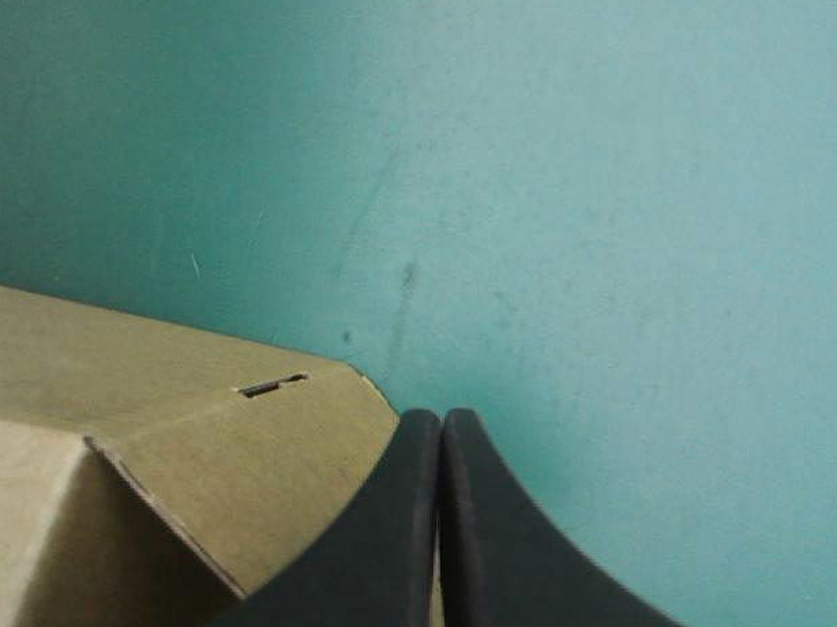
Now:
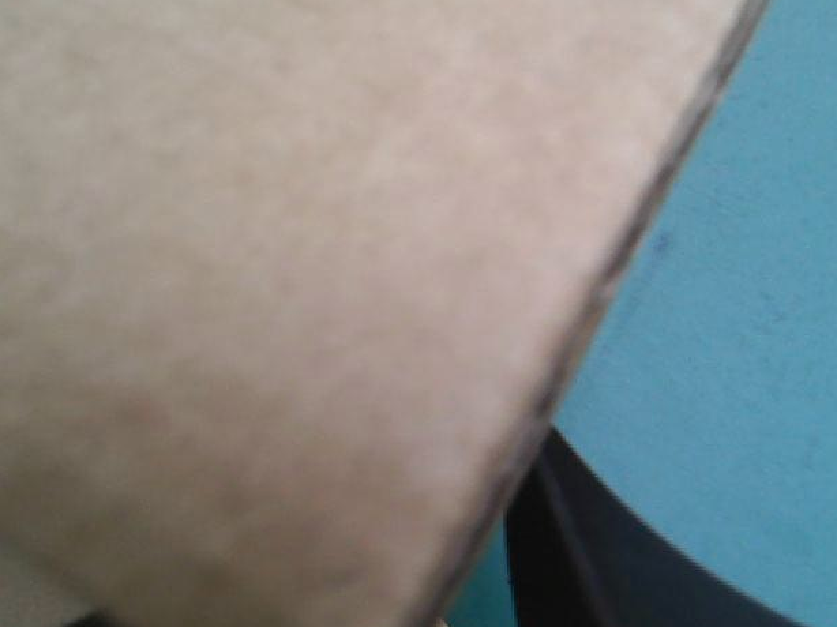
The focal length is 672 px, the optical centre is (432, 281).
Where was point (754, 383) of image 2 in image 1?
[501, 371]
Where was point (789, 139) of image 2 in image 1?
[491, 144]
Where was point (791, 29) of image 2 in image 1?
[473, 32]
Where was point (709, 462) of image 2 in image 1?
hidden
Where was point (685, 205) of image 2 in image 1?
[419, 233]
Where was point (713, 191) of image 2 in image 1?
[439, 214]
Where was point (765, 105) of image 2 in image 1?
[465, 117]
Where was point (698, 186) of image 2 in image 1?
[426, 212]
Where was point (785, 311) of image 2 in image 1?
[515, 303]
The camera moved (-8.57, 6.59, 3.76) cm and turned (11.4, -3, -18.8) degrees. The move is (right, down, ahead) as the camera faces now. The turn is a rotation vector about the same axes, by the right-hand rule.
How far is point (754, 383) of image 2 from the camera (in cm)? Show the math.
In image 1: (501, 371)
Lens distortion: small
With the camera's turn undone = (501, 371) rotated by (-11.4, 3, 18.8) degrees = (483, 536)
Disparity in x = 483 - 754 = -271 px
Pixels from centre = 483 - 432 = 51 px
Depth = (focal length * move right - pixels from centre * move ahead) / disparity = (672 * (-8.57) - 51 * 3.76) / (-271) = (-5759.04 - 191.76) / (-271) = -5950.8 / (-271) = 22.0 cm
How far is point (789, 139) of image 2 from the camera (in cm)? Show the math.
In image 1: (491, 144)
Lens distortion: small
With the camera's turn undone = (491, 144) rotated by (-11.4, 3, 18.8) degrees = (544, 308)
Disparity in x = 544 - 789 = -245 px
Pixels from centre = 544 - 432 = 112 px
Depth = (focal length * move right - pixels from centre * move ahead) / disparity = (672 * (-8.57) - 112 * 3.76) / (-245) = (-5759.04 - 421.12) / (-245) = -6180.16 / (-245) = 25.2 cm
